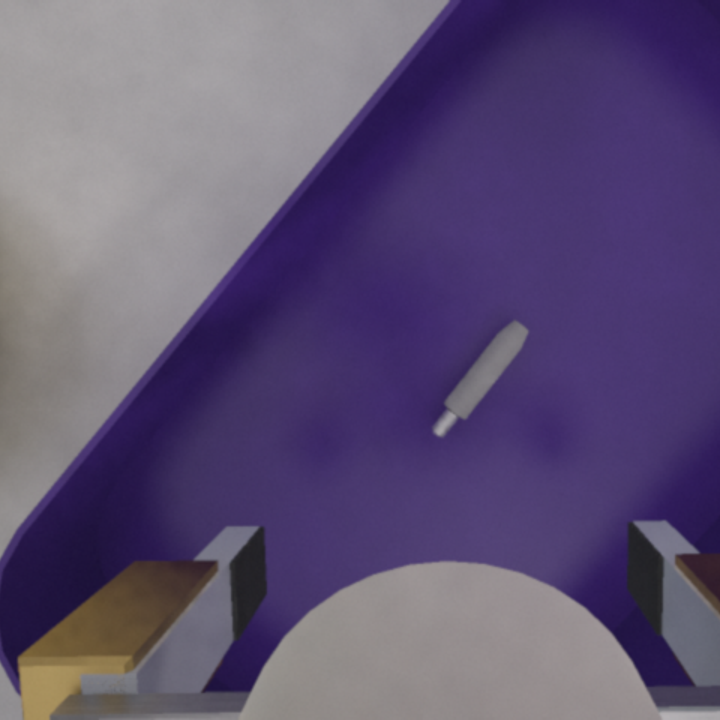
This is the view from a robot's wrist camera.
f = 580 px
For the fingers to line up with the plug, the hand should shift 1.3 centimeters right.
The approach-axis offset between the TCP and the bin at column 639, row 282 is 5.8 centimeters.
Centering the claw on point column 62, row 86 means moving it 13.5 centimeters left and 14.8 centimeters up.
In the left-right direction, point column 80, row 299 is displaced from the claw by 13.4 centimeters left.
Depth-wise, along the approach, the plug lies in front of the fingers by 4.7 centimeters.
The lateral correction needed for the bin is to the right.
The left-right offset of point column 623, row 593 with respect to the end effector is 7.0 centimeters right.
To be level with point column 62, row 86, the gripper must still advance 5.4 centimeters.
